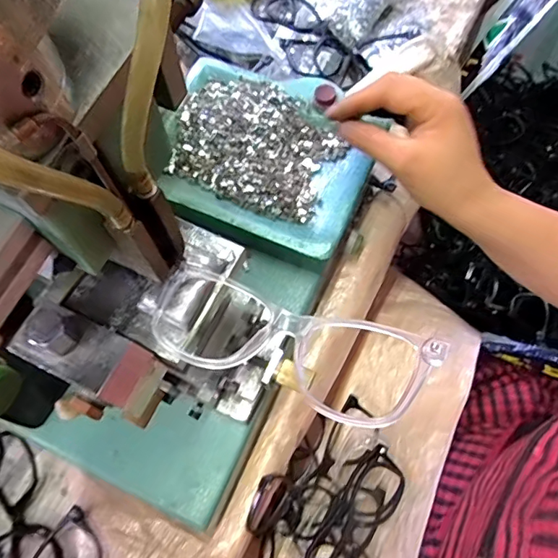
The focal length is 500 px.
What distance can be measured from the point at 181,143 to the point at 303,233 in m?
0.139

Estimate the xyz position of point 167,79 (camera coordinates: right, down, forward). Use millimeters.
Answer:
(-46, -82, 207)

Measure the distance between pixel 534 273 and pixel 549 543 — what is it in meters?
0.207

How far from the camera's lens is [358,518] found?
0.450 meters

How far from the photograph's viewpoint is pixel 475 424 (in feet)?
1.564

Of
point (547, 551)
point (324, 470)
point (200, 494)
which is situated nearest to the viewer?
point (547, 551)

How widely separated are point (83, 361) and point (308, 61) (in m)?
0.418

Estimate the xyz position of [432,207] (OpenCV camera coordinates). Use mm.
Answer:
(111, -52, 366)

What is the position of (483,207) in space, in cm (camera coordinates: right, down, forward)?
(14.5, -5.1, 35.6)

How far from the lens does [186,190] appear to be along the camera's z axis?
1.383 ft

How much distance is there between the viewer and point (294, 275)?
41.0 cm

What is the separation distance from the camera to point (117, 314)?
10.28 inches

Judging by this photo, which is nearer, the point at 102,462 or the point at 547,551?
the point at 547,551

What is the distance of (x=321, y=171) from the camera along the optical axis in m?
0.431

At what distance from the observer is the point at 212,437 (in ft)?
1.197

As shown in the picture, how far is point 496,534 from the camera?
27.7 cm

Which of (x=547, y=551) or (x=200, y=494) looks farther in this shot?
(x=200, y=494)

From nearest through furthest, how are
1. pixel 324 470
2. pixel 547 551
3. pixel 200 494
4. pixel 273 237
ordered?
pixel 547 551 → pixel 200 494 → pixel 273 237 → pixel 324 470

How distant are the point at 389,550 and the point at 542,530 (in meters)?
0.230

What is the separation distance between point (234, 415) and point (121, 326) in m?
0.131

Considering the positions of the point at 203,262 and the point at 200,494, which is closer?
the point at 203,262

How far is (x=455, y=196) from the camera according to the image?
1.154ft

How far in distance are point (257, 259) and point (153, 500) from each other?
19.6 centimetres
